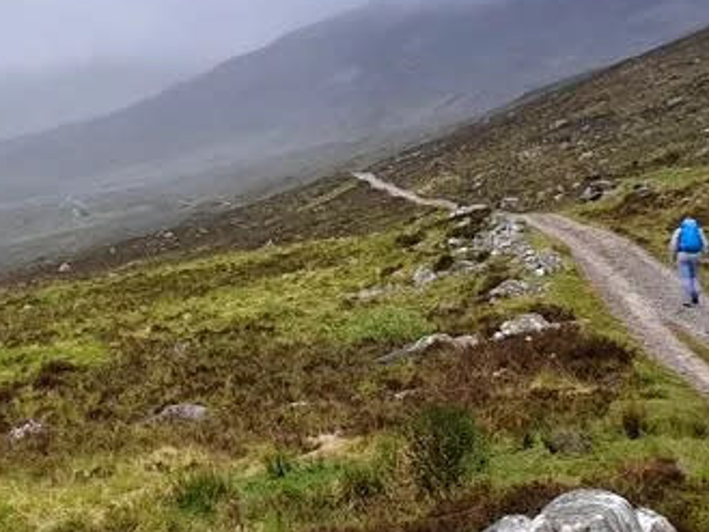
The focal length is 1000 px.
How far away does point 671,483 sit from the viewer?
47.5ft

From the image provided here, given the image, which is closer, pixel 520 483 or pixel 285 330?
pixel 520 483

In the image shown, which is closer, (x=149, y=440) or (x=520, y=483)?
(x=520, y=483)

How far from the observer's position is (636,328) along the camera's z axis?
1166 inches

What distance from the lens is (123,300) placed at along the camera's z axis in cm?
6048

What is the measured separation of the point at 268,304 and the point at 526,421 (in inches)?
1114

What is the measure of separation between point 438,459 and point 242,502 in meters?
3.57

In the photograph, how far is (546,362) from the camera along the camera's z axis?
24911mm

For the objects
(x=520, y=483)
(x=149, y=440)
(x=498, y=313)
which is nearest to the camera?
(x=520, y=483)

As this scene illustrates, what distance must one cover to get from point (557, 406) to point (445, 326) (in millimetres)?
12891

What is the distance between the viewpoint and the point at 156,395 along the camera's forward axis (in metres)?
32.0

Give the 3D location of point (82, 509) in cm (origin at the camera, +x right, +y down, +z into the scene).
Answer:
(-499, 446, 1938)

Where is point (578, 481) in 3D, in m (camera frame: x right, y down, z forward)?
(3.33, 3.16, 14.95)

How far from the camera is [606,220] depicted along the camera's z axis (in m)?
58.5

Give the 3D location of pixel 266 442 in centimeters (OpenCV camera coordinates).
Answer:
(-189, 381, 2246)

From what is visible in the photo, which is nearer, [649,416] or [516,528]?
[516,528]

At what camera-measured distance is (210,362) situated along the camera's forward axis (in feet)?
117

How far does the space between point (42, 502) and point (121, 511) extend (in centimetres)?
293

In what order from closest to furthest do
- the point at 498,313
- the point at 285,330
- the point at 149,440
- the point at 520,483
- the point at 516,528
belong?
1. the point at 516,528
2. the point at 520,483
3. the point at 149,440
4. the point at 498,313
5. the point at 285,330

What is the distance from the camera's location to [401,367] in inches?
1116

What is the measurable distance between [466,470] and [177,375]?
1951 cm

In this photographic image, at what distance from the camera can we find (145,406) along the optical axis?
101 feet

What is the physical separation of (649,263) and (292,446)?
83.6 feet
